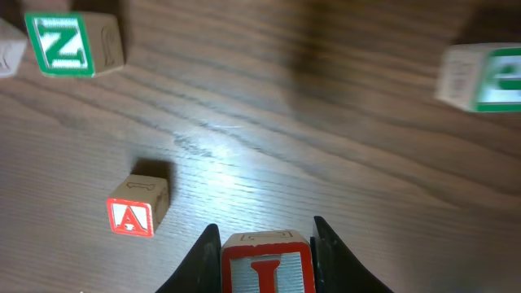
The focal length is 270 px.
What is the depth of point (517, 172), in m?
0.17
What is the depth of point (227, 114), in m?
0.17
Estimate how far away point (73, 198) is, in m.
0.21
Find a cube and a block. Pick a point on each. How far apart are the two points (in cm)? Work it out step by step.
Cube: pixel (266, 261), depth ≈ 8.1 cm
Block: pixel (75, 37), depth ≈ 12.9 cm
Gap across the image ≈ 12.8 cm
Depth gap = 12.9 − 8.1 = 4.8 cm
Distance = √(gap across the image² + depth gap²) = √(12.8² + 4.8²) = 13.7 cm
